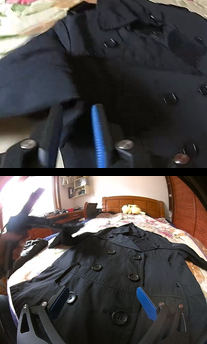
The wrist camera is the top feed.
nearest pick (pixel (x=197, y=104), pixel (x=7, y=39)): pixel (x=197, y=104)
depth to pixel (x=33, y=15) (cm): 40
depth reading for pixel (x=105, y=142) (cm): 8
